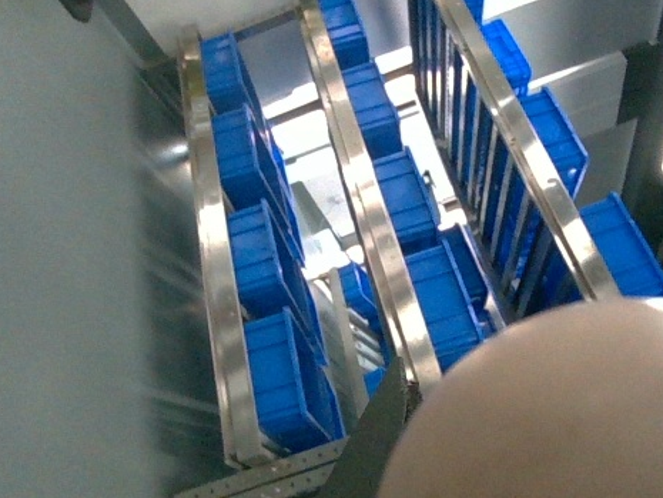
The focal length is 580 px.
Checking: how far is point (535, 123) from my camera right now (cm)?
195.0 cm
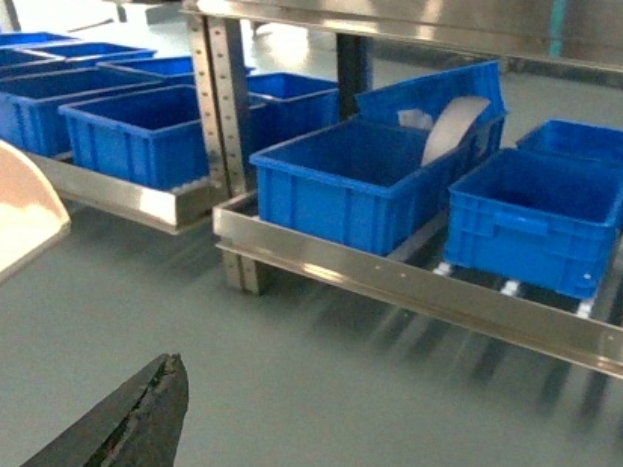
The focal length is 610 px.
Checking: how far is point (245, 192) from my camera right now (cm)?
156.2 cm
